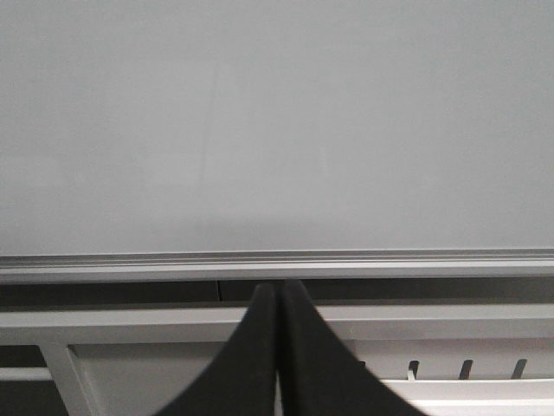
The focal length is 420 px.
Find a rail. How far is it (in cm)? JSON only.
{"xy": [346, 263], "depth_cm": 26.3}
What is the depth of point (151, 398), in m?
0.336
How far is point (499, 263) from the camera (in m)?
0.260
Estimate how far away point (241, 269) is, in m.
0.261
